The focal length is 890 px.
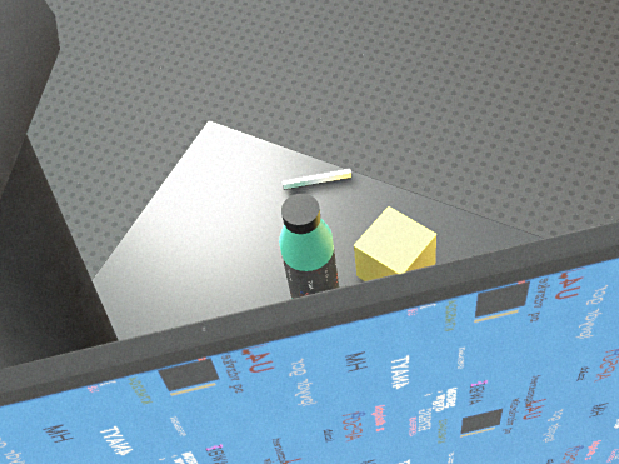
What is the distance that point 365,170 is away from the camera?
5.448 ft

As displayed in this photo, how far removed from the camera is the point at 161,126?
5.816 feet

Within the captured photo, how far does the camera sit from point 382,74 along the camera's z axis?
70.61 inches

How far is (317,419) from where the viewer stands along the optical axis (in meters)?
0.32

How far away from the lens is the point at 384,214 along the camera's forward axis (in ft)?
2.59

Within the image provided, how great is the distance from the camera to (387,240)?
0.77 meters

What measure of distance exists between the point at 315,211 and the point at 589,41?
1283mm

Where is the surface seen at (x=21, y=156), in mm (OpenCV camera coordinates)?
(-114, -30, 350)

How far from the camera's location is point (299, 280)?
74.0cm

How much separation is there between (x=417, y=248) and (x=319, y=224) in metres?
0.11

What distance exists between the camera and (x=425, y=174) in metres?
1.64

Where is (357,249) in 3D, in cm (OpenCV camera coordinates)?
(4.1, 1.5, 77.4)
